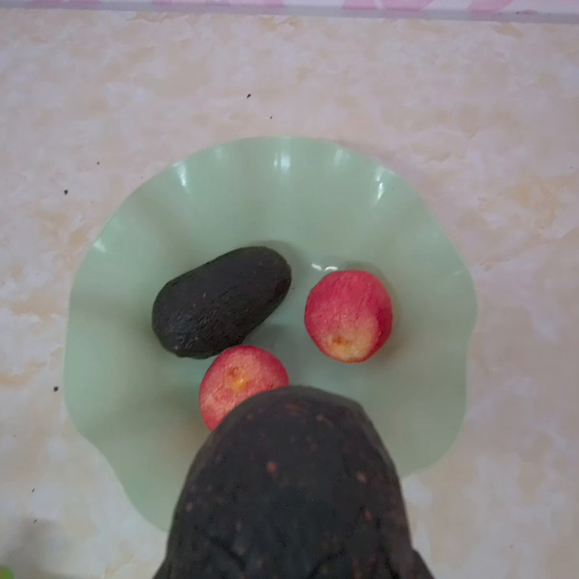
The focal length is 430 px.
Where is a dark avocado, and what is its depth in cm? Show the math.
Pixel: (211, 305)
Endpoints: (155, 334), (290, 271)
Size in the image = sqrt((290 - 155)^2 + (334 - 271)^2) = 149 px
Actual size ≈ 9.0 cm
Distance from the camera = focal length * actual size / size in the image = 430 * 9.0 / 149 = 26.0 cm
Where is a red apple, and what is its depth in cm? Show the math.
Pixel: (350, 315)
Endpoints: (304, 316), (392, 316)
Size in the image = 392 - 304 = 88 px
Actual size ≈ 5.1 cm
Distance from the camera = focal length * actual size / size in the image = 430 * 5.1 / 88 = 24.9 cm
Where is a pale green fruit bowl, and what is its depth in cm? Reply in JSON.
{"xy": [304, 197], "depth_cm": 27.8}
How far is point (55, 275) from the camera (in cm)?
32.0
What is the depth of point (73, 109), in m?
0.373
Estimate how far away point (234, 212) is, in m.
0.287
